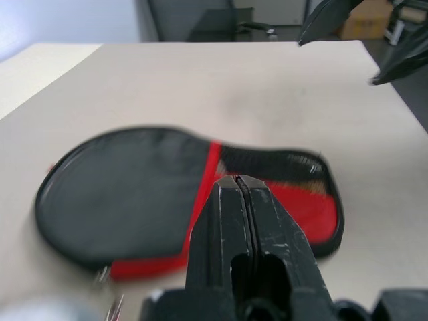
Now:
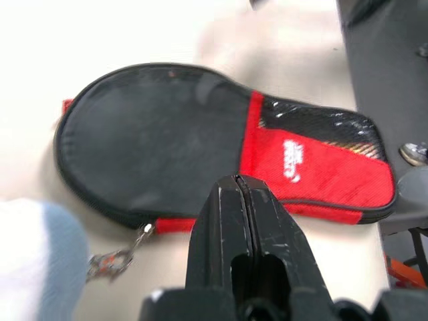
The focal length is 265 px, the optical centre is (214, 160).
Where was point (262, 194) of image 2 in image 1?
on the gripper
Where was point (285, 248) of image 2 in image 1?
on the gripper
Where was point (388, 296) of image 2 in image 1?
on the gripper
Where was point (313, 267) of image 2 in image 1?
on the gripper
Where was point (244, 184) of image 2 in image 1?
on the gripper
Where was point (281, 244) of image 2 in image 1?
on the gripper
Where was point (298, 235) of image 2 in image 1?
on the gripper
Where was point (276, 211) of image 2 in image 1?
on the gripper
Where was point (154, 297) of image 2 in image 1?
on the gripper
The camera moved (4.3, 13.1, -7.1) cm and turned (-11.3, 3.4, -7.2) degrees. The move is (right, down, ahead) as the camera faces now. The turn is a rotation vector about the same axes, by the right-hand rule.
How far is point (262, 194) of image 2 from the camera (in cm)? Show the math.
Match in image 1: it moves with the camera, so can't triangulate
Estimated depth: about 7.7 cm
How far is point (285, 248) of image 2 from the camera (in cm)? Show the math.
Match in image 1: it moves with the camera, so can't triangulate
Estimated depth: about 6.1 cm
